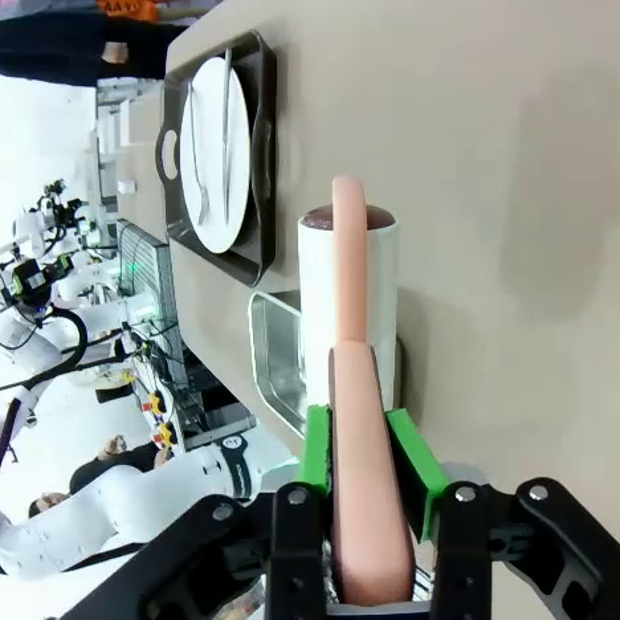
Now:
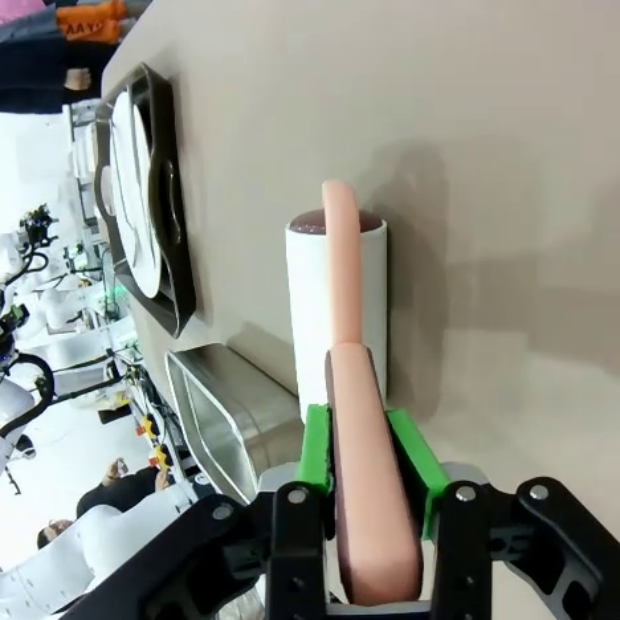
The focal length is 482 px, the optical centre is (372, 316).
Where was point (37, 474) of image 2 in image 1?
[35, 444]
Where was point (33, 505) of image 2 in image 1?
[28, 474]
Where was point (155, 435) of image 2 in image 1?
[161, 412]
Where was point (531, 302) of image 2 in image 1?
out of view
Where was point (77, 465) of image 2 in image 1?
[71, 441]
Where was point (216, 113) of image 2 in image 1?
[335, 81]
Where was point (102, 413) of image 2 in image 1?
[100, 393]
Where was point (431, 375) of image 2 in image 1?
[541, 295]
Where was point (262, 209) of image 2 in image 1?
[382, 164]
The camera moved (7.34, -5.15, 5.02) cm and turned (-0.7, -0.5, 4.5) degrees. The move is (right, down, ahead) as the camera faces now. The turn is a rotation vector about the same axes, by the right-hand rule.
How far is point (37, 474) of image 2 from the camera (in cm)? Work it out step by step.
Match in image 1: (35, 444)
Lens distortion: too large to triangulate
Depth ~ 323.8 cm
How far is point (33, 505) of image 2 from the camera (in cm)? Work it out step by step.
Match in image 1: (28, 474)
Lens distortion: too large to triangulate
Depth ~ 313.0 cm
